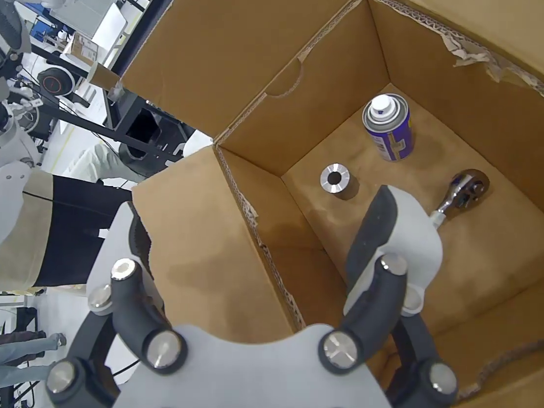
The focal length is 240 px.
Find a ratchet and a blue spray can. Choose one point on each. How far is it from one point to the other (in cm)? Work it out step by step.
Ratchet: pixel (465, 190), depth ~ 24.0 cm
Blue spray can: pixel (391, 130), depth ~ 23.2 cm
Difference across the image ~ 10.3 cm
Depth difference = 24.0 - 23.2 = 0.8 cm
Straight-line distance = sqrt(difference across the image**2 + depth difference**2) = sqrt(10.3**2 + 0.8**2) = 10.3 cm
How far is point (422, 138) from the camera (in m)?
0.297
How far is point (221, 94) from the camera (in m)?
0.258
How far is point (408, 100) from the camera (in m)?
0.316
